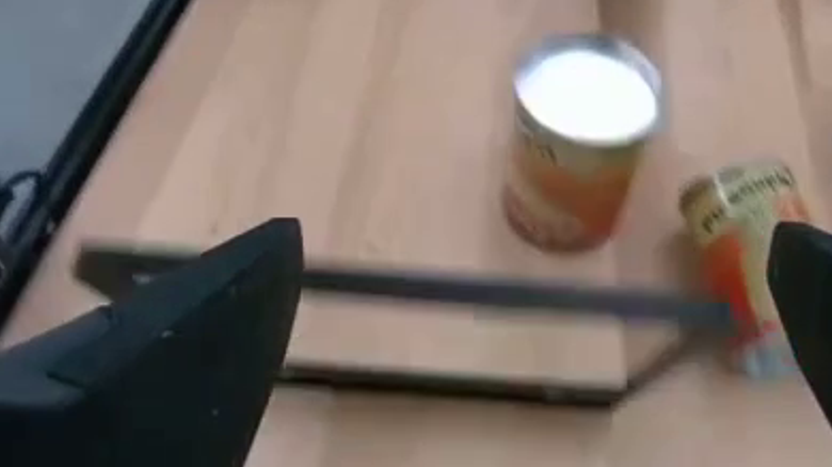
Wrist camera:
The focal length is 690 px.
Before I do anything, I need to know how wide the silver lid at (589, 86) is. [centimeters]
approximately 6.6 centimeters
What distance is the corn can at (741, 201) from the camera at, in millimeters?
approximately 372 millimeters
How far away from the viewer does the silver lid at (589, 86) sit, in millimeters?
approximately 312 millimeters
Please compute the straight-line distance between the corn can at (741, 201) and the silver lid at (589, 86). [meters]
approximately 0.124 meters
